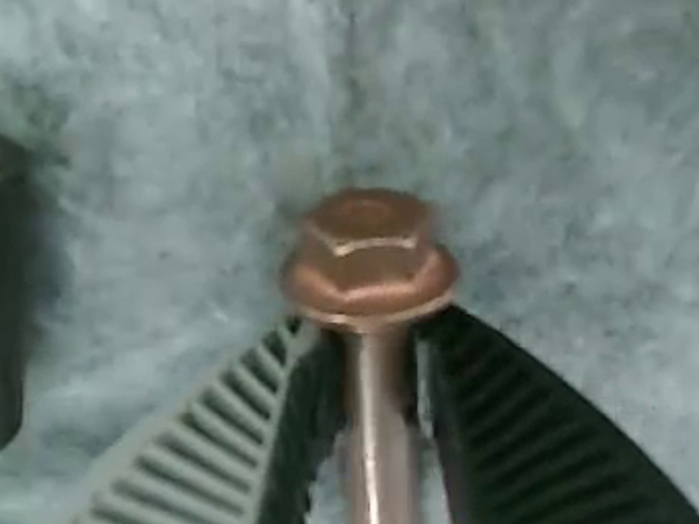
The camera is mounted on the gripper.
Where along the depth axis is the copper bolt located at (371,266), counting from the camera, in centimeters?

It's roughly 10.9 cm from the lens.

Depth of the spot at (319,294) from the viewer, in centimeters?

It's roughly 11.1 cm from the lens.

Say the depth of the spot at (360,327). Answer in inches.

The depth is 4.4 in.

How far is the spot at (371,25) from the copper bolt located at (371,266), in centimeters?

Best guess: 2.9 cm.

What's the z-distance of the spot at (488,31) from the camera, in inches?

4.3 in.

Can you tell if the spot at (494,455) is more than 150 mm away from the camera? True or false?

false

